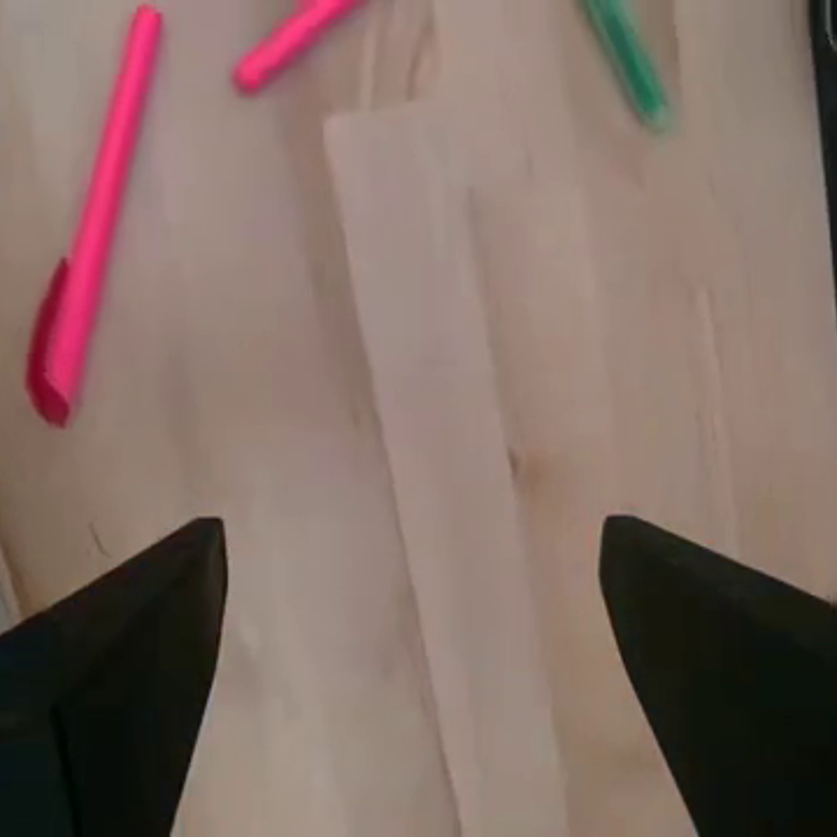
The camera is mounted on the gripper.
Measured along the approach axis, the fingertips are short of the green marker located at column 659, row 124 by twenty-one centimetres.
Looking down the gripper's axis, the fingertips are behind the pink marker located at column 75, row 294 by fifteen centimetres.
The lateral and vertical move bringing the gripper in line with the green marker located at column 659, row 124 is ten centimetres to the right and seven centimetres up.
To reach the pink marker located at column 75, row 294, the hand has to go left.
